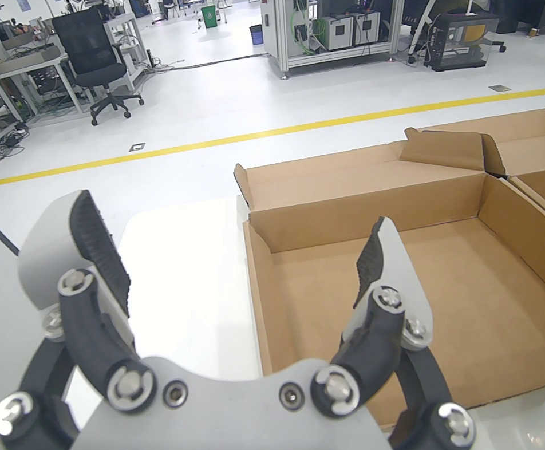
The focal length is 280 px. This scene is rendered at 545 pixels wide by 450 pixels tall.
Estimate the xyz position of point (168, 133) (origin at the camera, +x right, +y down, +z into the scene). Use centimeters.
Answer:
(-89.6, -79.7, 222.9)

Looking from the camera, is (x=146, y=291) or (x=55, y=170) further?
(x=55, y=170)

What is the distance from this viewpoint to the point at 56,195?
1.730m

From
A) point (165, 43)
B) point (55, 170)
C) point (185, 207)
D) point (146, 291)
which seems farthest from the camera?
point (165, 43)

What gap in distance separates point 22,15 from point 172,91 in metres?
2.785

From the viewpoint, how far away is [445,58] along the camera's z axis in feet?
8.439

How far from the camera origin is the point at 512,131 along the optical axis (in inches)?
22.33

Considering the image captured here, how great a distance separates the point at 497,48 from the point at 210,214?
3.955 metres

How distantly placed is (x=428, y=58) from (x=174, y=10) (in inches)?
217.39

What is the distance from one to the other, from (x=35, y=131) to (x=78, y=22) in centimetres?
129.2

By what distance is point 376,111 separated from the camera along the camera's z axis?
7.052 feet

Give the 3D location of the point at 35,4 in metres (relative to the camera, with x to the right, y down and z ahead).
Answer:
(-3.387, -3.174, 3.065)

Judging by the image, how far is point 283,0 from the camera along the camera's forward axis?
7.829 feet

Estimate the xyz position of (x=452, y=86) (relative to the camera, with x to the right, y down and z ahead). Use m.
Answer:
(1.507, -1.157, 2.345)

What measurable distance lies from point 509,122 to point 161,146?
2073mm

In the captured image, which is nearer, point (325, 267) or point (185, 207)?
point (325, 267)

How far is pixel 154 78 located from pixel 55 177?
7.355ft

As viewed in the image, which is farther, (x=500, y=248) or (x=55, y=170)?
(x=55, y=170)

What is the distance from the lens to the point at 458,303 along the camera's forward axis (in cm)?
31.7

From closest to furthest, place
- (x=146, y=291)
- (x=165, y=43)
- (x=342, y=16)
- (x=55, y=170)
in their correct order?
(x=146, y=291) → (x=55, y=170) → (x=342, y=16) → (x=165, y=43)

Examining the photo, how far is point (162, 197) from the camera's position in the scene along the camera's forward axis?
5.304 feet

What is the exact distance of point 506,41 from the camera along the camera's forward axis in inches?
119.14

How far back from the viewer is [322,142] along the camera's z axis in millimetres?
1903
